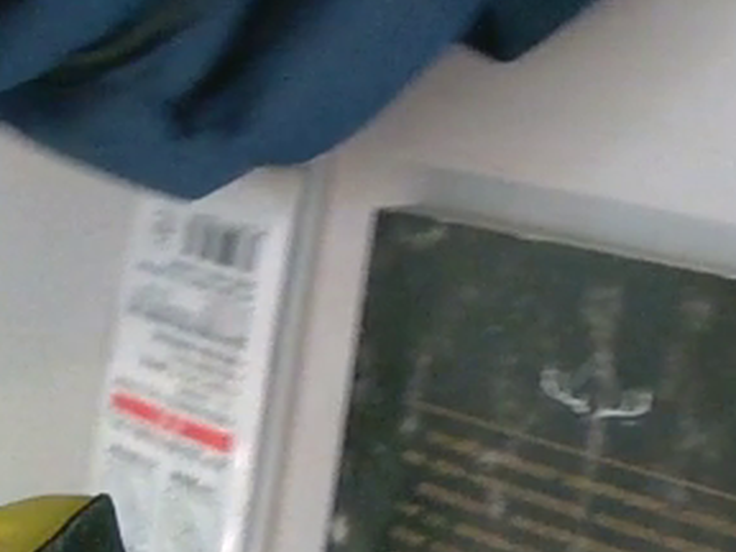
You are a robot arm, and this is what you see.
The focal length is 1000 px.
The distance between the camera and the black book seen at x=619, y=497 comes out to 24.9 cm.
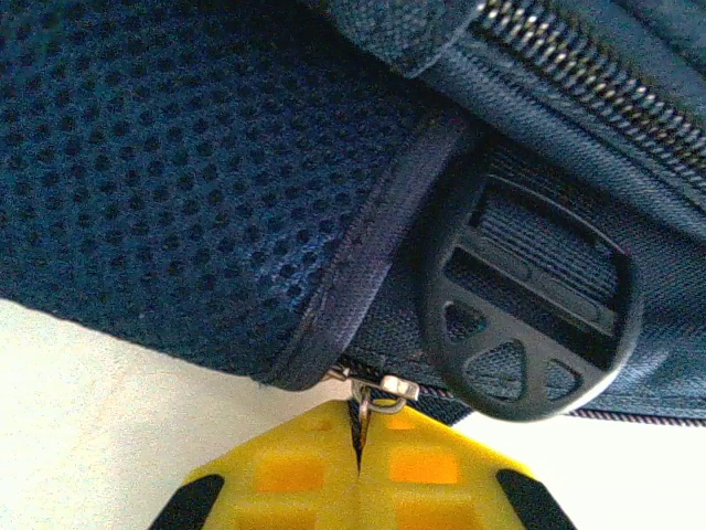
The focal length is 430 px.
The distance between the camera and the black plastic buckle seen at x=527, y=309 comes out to 7.8 cm.
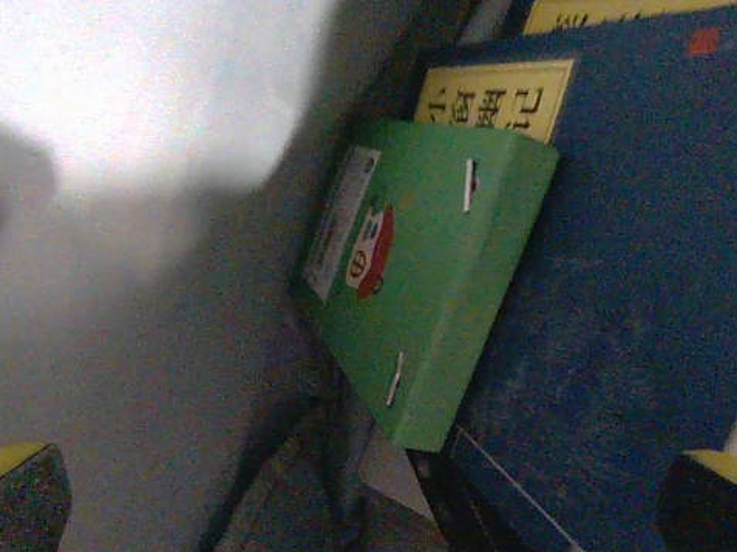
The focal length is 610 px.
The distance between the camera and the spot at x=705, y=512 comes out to 8.5 cm.
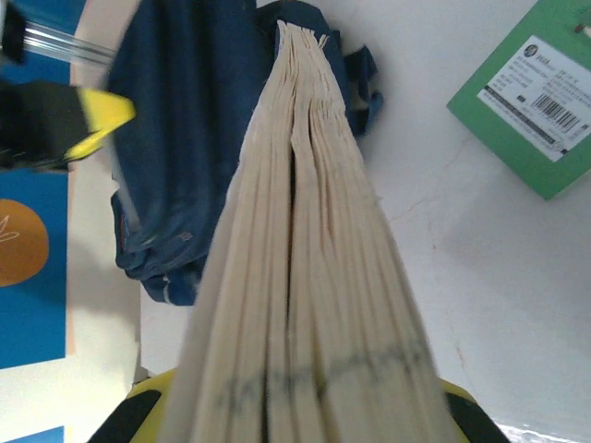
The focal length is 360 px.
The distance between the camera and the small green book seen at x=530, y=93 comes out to 20.6 cm.
